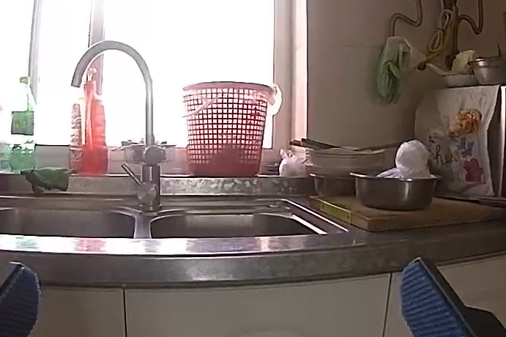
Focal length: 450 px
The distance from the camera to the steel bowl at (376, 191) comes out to 81.5 cm.
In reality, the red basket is 18.7 cm wide.
